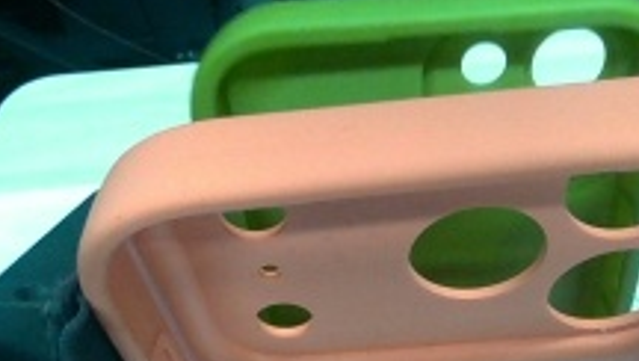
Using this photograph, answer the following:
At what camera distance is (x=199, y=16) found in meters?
1.293

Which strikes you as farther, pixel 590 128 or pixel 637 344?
pixel 637 344

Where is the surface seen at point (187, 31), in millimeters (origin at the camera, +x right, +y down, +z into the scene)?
(-261, -300, 1311)

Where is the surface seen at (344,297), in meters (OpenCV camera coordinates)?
(0.003, 0.014, 0.080)

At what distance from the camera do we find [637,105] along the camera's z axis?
2.30 inches

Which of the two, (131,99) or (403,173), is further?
(131,99)

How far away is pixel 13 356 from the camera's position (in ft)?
0.234

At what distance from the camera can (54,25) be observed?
1.245 meters

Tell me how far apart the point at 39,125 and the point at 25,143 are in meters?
0.013

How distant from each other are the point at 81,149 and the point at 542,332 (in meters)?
0.282

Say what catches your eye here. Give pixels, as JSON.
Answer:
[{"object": "lime-green case", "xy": [374, 57]}]

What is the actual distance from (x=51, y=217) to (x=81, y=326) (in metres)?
0.212

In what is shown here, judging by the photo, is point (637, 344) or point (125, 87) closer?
point (637, 344)

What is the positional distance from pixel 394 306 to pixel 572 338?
0.082ft

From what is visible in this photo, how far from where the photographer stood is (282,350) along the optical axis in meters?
0.087

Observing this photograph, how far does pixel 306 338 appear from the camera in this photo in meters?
0.085

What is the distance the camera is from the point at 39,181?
312mm

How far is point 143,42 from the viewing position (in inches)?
51.80
